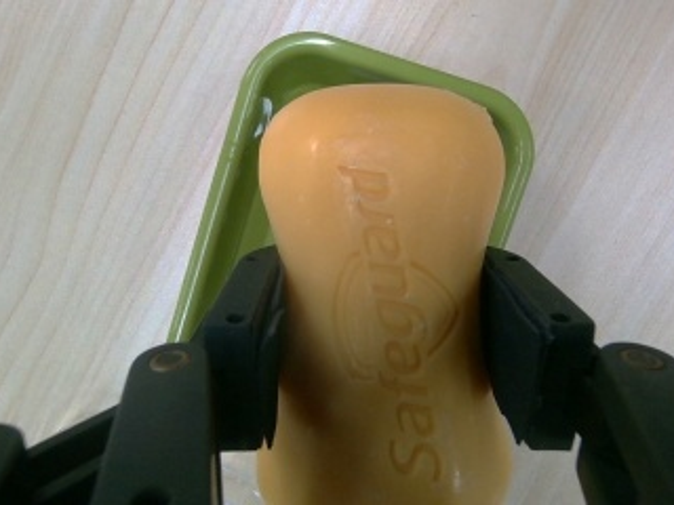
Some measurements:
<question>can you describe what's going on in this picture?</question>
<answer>a black gripper is holding an orange bar of safeguard soap between its two fingers. under the soap is a green tray with rounded corners, sitting on a pale wood-grain surface.</answer>
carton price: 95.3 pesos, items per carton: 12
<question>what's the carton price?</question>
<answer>95.3 pesos</answer>
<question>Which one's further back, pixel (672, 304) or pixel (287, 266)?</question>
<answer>pixel (672, 304)</answer>
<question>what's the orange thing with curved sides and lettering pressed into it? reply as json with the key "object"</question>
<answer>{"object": "bar of soap"}</answer>
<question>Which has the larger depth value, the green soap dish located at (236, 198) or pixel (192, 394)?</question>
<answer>the green soap dish located at (236, 198)</answer>
